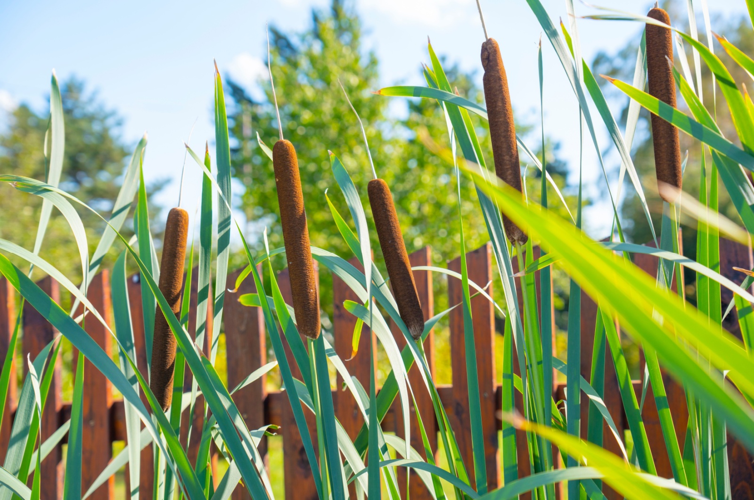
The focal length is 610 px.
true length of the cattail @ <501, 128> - 0.176 m.
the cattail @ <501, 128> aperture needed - 0.022 m.
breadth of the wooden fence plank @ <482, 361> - 0.098 m.
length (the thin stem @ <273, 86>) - 0.093 m.
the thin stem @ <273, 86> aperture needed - 0.002 m.
